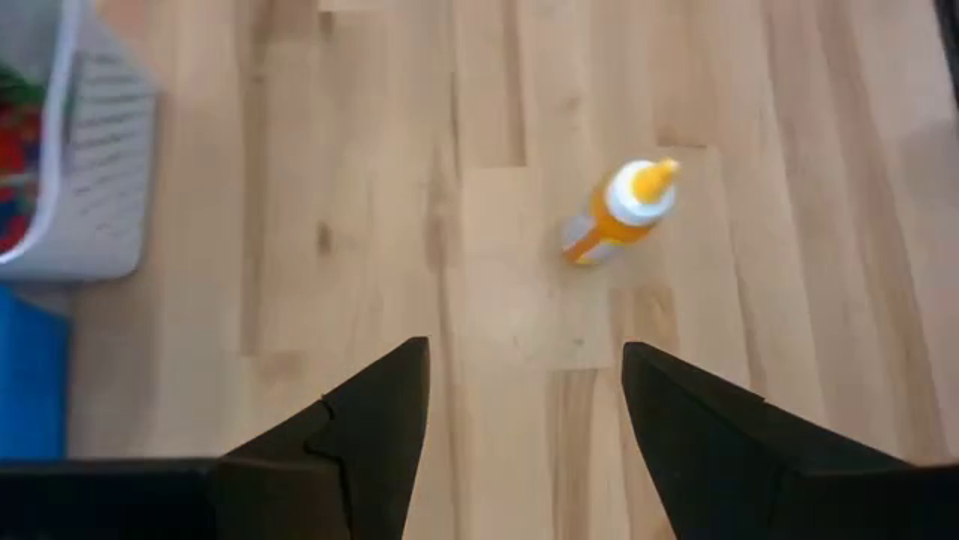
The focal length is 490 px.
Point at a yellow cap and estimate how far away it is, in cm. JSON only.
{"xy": [654, 179], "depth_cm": 20.0}
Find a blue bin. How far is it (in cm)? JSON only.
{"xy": [35, 330], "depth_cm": 23.5}
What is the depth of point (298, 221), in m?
0.292
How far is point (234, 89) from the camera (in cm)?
30.3
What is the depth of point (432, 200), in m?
0.302
